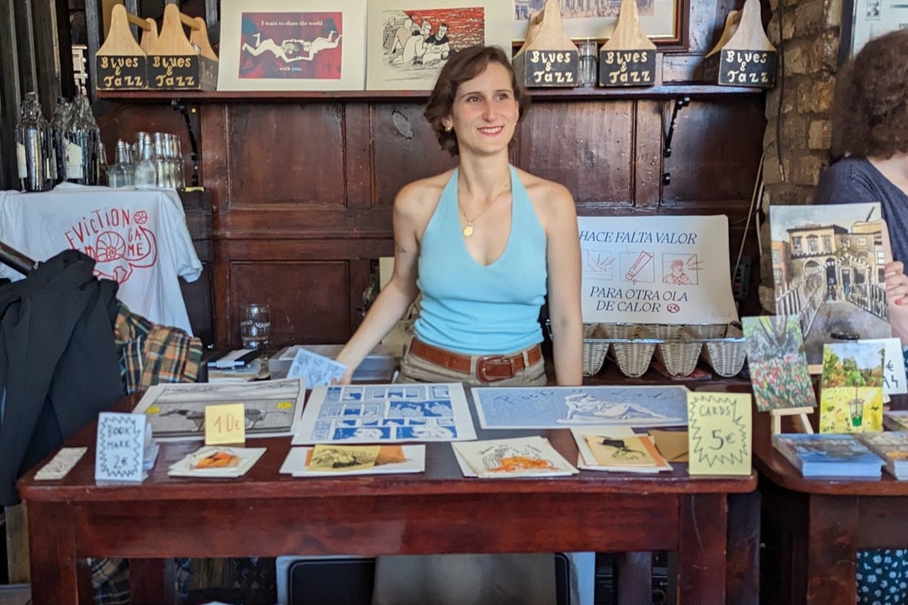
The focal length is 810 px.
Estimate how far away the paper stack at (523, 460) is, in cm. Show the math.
Endpoints: (451, 444), (578, 471)
Real size: about 19.7 cm
Apparent size = sqrt((578 - 451)^2 + (471 - 444)^2) = 130 px
Depth = focal length * real size / apparent size = 810 * 19.7 / 130 = 122.7 cm
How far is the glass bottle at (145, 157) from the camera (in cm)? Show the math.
Endpoints: (145, 132), (145, 189)
Real size: about 19.7 cm
Apparent size = 189 - 132 = 57 px
Depth = focal length * real size / apparent size = 810 * 19.7 / 57 = 279.9 cm
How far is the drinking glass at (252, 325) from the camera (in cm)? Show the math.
Endpoints: (257, 303), (253, 350)
Real size: about 16.5 cm
Apparent size = sqrt((257 - 253)^2 + (350 - 303)^2) = 47 px
Depth = focal length * real size / apparent size = 810 * 16.5 / 47 = 284.4 cm
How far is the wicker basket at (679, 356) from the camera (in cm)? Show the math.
Endpoints: (657, 351), (701, 351)
Real size: about 13.8 cm
Apparent size = 701 - 657 = 44 px
Depth = focal length * real size / apparent size = 810 * 13.8 / 44 = 254.0 cm
